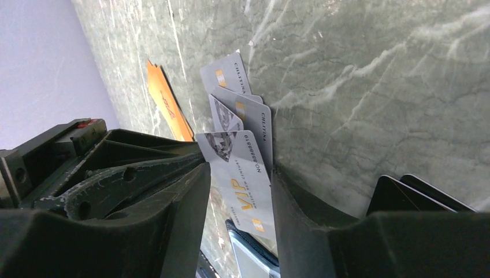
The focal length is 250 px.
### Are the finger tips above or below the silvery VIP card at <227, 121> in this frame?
The finger tips appear below the silvery VIP card at <227, 121> in the frame.

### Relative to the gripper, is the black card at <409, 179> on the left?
Nope

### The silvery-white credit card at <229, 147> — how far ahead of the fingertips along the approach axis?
2 centimetres in the pointing direction.

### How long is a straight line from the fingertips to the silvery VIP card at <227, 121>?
Distance is 4 centimetres.

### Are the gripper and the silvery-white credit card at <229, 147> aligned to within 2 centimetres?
Yep

